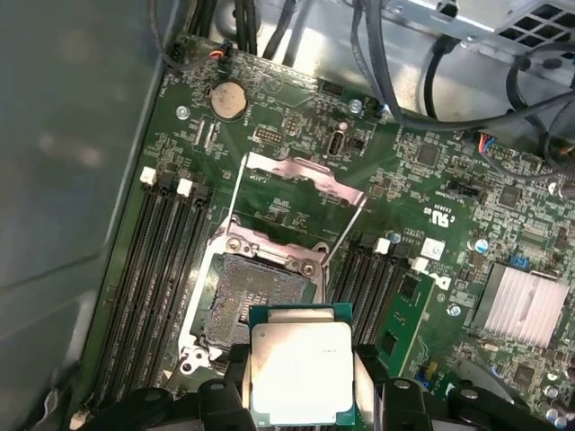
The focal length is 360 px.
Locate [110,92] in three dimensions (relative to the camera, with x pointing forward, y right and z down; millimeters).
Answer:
(157, -78, -57)

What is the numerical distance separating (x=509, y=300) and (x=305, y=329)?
5.51 inches

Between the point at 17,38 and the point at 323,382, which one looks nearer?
the point at 17,38

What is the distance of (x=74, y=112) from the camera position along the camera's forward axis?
13.5 cm

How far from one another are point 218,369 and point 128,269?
0.261 ft

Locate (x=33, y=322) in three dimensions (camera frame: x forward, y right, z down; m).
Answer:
(0.155, -0.111, 0.046)

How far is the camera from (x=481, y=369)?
184mm

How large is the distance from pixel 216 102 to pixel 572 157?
0.216 meters

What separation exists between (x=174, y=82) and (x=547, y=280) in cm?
25.3

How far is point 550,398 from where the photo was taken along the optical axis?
0.232 m

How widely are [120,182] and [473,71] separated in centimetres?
22.7

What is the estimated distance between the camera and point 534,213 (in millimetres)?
221

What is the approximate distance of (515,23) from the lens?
0.662ft

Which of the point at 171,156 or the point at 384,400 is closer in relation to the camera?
the point at 384,400

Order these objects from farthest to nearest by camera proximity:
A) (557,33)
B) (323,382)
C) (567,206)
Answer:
(567,206)
(557,33)
(323,382)

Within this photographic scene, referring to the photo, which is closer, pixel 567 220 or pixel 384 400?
pixel 384 400

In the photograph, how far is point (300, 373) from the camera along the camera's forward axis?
0.151 metres

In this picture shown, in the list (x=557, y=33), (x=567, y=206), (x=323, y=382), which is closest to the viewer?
(x=323, y=382)

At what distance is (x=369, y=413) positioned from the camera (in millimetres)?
122

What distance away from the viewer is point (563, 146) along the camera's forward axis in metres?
0.222

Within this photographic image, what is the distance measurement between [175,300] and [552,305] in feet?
0.754

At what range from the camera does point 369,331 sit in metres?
0.217

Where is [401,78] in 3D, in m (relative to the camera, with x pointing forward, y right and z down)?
(0.222, 0.073, -0.088)
